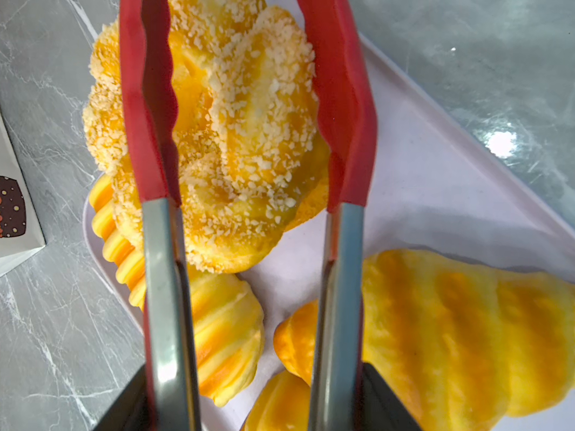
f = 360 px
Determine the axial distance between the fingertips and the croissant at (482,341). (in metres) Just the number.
0.035
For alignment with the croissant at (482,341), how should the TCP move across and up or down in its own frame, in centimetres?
right by 8.5, down by 2.6
